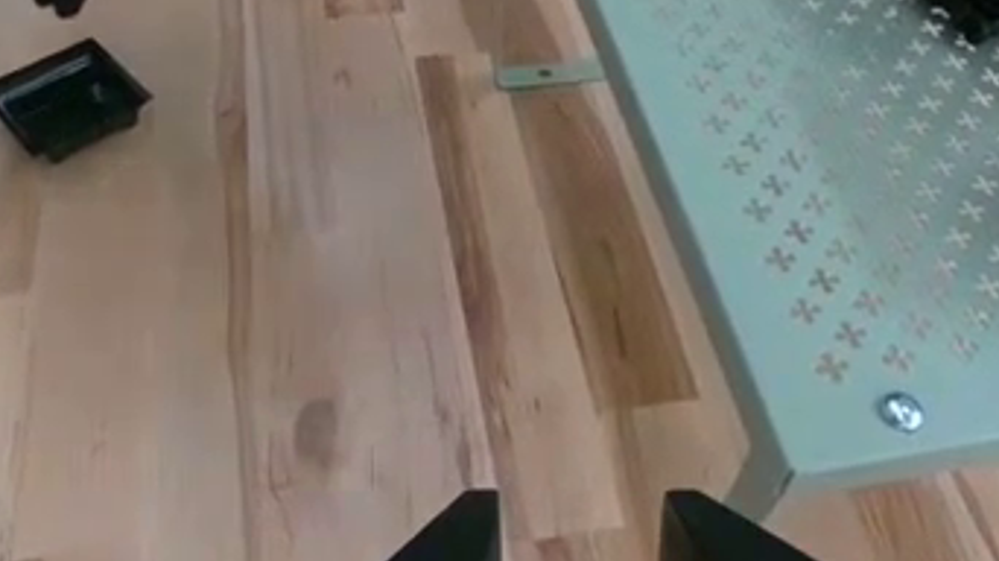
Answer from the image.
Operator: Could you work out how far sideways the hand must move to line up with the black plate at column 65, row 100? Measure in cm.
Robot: 22.2 centimeters to the left to line up with the black plate at column 65, row 100.
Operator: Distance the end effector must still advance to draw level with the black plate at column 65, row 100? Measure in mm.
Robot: The black plate at column 65, row 100: 371 millimeters.
